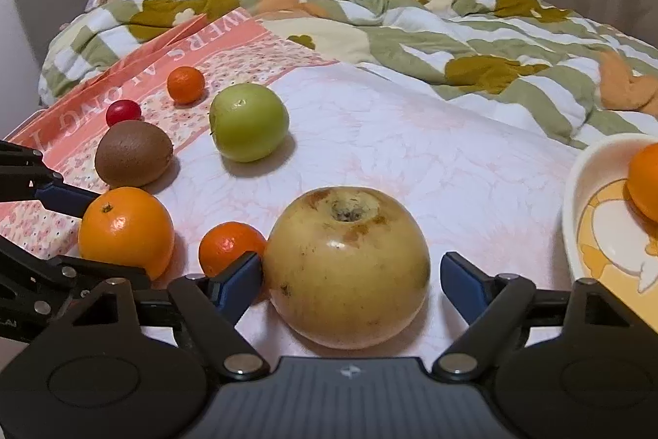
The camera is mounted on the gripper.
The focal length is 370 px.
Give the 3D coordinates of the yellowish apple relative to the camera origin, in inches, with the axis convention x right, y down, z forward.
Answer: (0.0, 1.3, 5.0)
